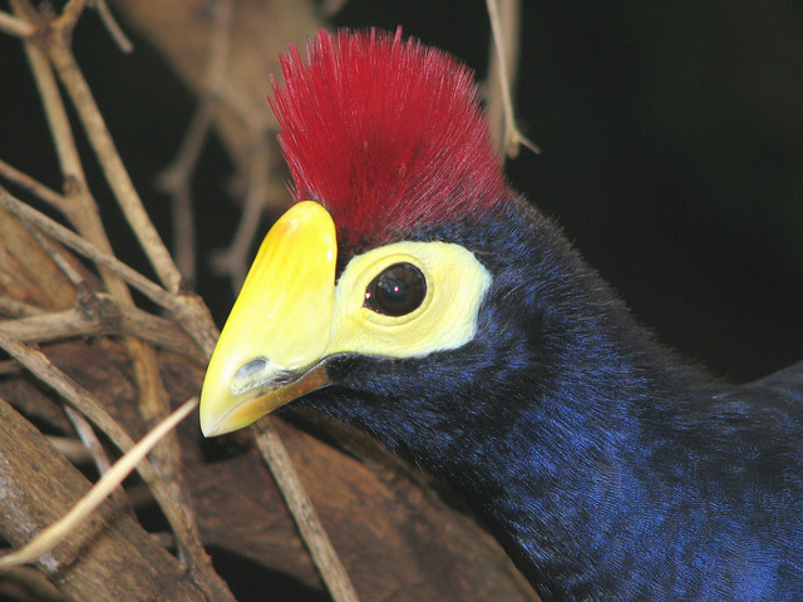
Say the depth of the thin stick at (112, 163). No need to be exact. Tell me briefly.
From where the picture was taken, the thin stick at (112, 163) is about 27 cm away.
Say the depth of the spot at pixel (425, 427). No need to be exact. Tell me briefly.
From where the picture was taken, the spot at pixel (425, 427) is about 23 cm away.
Say the depth of the spot at pixel (106, 379). No need to be exact. Tell me briefly.
From where the picture was taken, the spot at pixel (106, 379) is about 26 cm away.
Say the depth of the spot at pixel (484, 245). No need to be exact. Tell me briefly.
From where the picture was taken, the spot at pixel (484, 245) is about 22 cm away.
Say the depth of the spot at pixel (324, 171). No need to be exact. Tell me briefly.
From where the picture was taken, the spot at pixel (324, 171) is about 22 cm away.
Could you work out the distance between the spot at pixel (324, 171) and the thin stick at (112, 163)? No need to be exact. Tell me briefly.
Straight-line distance, the spot at pixel (324, 171) to the thin stick at (112, 163): 7 cm.
